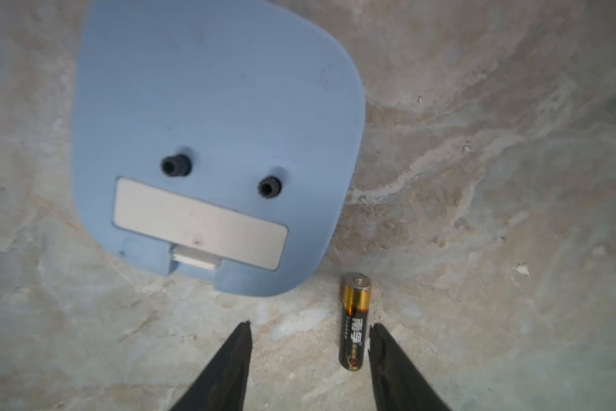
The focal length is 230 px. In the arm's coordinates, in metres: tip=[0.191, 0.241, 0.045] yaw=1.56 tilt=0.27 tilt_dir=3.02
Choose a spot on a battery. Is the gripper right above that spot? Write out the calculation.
Battery: pixel (357, 290)
Spot straight below the gripper: (313, 288)
Error right in the picture ≈ 0.022 m
Error up in the picture ≈ 0.007 m
Picture right, in the arm's axes = (cos(yaw), sin(yaw)) = (cos(1.56), sin(1.56)) = (0.011, 1.000)
Picture up, in the arm's axes = (-sin(yaw), cos(yaw)) = (-1.000, 0.011)
Move = error right · picture right + error up · picture up = 0.022 · (0.011, 1.000) + 0.007 · (-1.000, 0.011) = (-0.007, 0.022) m
Goal = tip + move = (0.191, 0.241) + (-0.007, 0.022) = (0.184, 0.263) m
Distance to move = √((-0.007)² + 0.022²) = 0.023 m
Lined up (within 0.02 m)? 0.023 ≥ 0.02, so no
